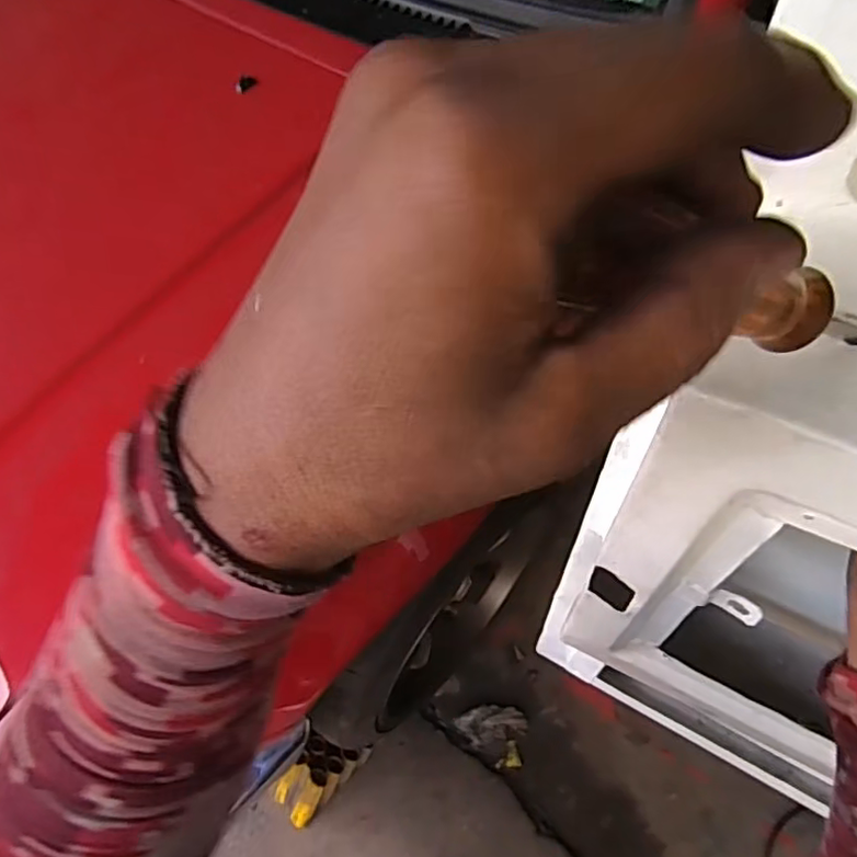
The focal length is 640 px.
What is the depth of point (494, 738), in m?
1.31
